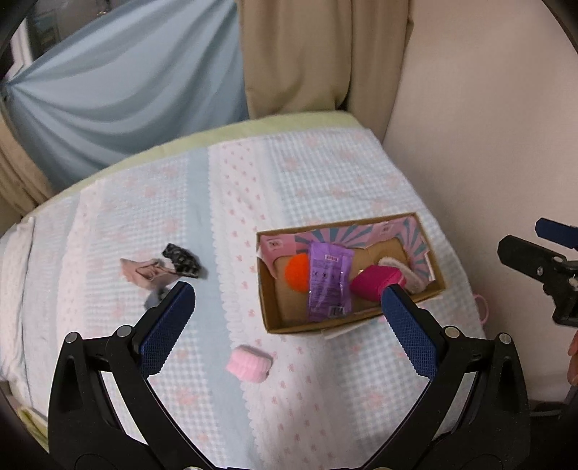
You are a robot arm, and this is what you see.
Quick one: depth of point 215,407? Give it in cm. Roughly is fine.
That's 30 cm.
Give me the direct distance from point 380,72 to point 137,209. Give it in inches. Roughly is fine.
I'd say 36 in.
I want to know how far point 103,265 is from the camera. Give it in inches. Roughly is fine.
It's roughly 18 in from the lens.
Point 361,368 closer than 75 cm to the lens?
yes
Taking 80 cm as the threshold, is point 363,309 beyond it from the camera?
no
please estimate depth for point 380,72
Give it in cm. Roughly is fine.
Around 62 cm.
